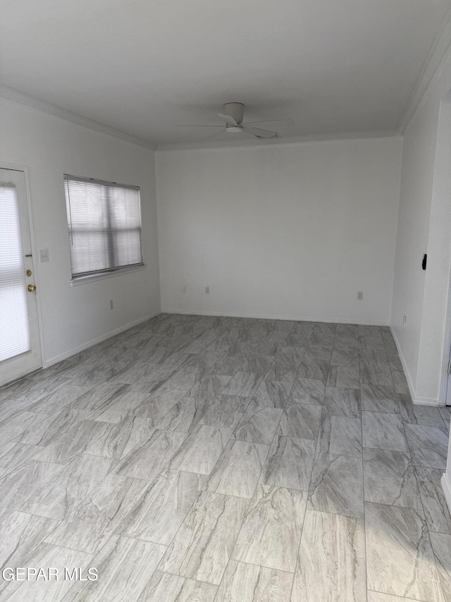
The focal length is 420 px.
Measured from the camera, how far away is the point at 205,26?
2.46 meters

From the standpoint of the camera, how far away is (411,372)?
3.65 metres

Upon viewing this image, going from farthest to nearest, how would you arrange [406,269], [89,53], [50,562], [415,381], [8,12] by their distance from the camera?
[406,269] > [415,381] > [89,53] > [8,12] > [50,562]

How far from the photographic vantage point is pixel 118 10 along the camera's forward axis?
7.48ft

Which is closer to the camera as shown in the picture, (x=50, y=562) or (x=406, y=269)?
(x=50, y=562)

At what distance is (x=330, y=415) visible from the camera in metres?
3.16

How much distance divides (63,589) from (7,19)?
2.87 m

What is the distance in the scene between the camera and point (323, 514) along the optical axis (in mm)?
2080

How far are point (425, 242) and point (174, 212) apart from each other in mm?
4014

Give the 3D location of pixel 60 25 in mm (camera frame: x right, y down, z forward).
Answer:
(-959, -1598, 2432)

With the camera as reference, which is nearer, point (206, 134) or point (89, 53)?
point (89, 53)

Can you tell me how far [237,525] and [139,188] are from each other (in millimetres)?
4876

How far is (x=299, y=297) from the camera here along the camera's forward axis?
20.0ft

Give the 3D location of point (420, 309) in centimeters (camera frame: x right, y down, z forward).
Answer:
(155, 7, 333)

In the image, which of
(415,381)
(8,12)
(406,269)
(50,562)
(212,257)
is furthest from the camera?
(212,257)

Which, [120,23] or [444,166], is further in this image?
[444,166]

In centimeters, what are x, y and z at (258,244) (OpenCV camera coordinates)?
(48, -83, 614)

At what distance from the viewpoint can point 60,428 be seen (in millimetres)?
2982

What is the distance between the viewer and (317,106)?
417 cm

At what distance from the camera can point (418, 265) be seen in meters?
3.54

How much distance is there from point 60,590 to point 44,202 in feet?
11.2

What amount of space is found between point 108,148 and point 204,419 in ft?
11.9

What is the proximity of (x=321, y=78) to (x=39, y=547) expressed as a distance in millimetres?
3609
